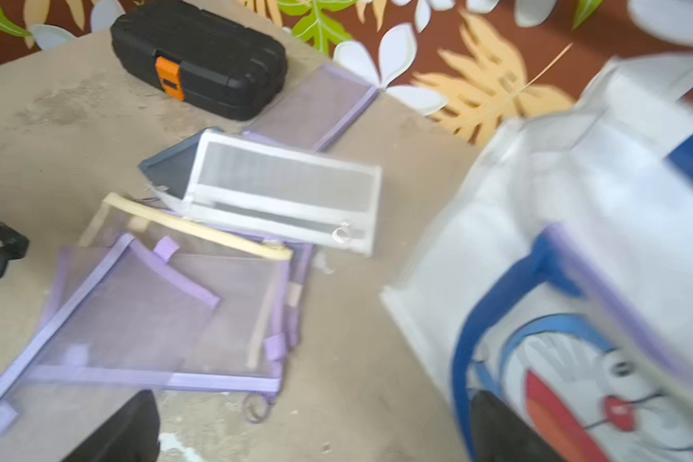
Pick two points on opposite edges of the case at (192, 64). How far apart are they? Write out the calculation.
Actual span: about 13.1 cm
Endpoints: (179, 99), (214, 13)
Span in pixels = sqrt((214 - 179)^2 + (99 - 13)^2) = 93 px
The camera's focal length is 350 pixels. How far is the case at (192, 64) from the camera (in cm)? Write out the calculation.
Depth = focal length * actual span / span in pixels = 350 * 13.1 / 93 = 49.3 cm
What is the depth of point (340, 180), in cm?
40.2
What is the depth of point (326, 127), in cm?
51.0
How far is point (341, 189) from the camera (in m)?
0.398
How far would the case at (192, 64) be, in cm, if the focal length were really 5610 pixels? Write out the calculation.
Depth = focal length * actual span / span in pixels = 5610 * 13.1 / 93 = 790.2 cm
